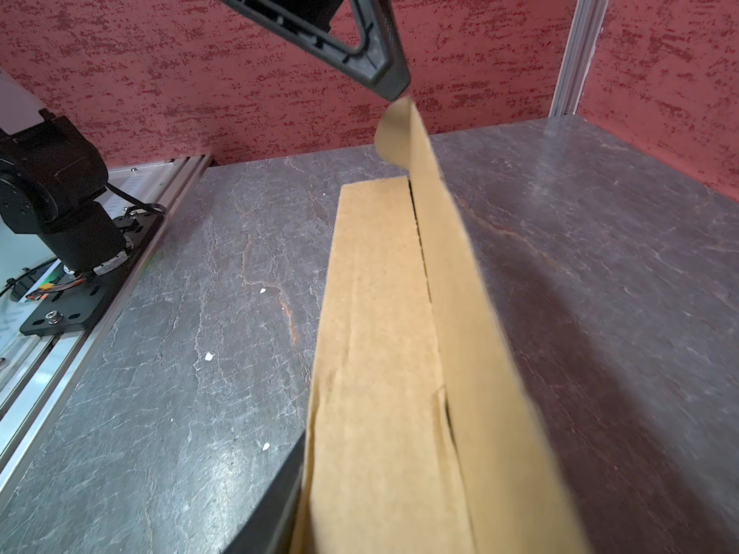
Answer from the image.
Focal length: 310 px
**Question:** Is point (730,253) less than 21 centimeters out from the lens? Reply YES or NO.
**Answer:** NO

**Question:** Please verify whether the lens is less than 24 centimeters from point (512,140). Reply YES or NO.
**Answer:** NO

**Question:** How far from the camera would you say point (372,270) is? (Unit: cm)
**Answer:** Somewhere near 11.6 centimeters.

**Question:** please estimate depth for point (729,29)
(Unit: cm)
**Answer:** Close to 35.5 centimeters.

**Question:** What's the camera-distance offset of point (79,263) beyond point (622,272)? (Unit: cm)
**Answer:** Close to 4.9 centimeters.

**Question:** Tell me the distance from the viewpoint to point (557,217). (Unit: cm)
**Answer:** I'd estimate 37.0 centimeters.

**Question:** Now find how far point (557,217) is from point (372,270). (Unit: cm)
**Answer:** It's about 34.7 centimeters.

